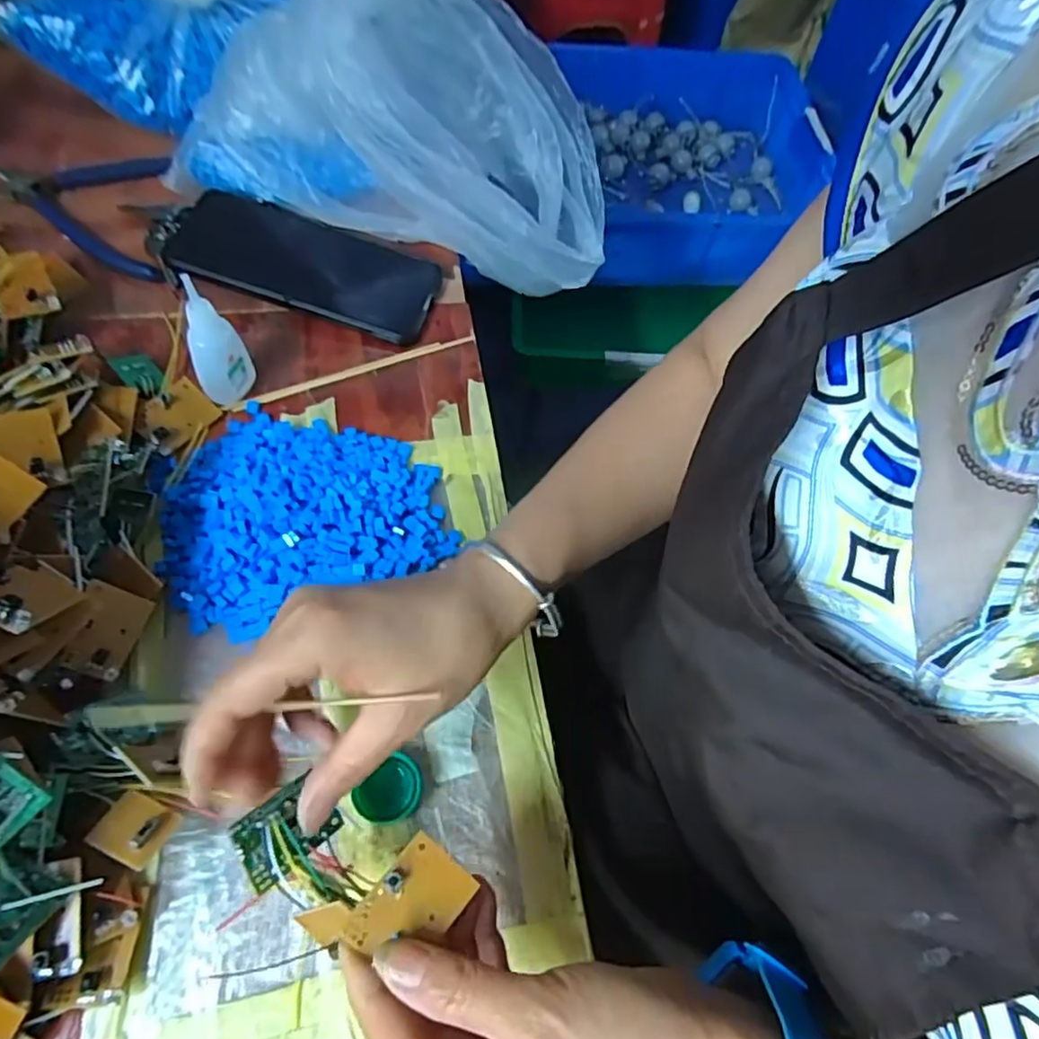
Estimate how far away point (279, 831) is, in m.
0.251
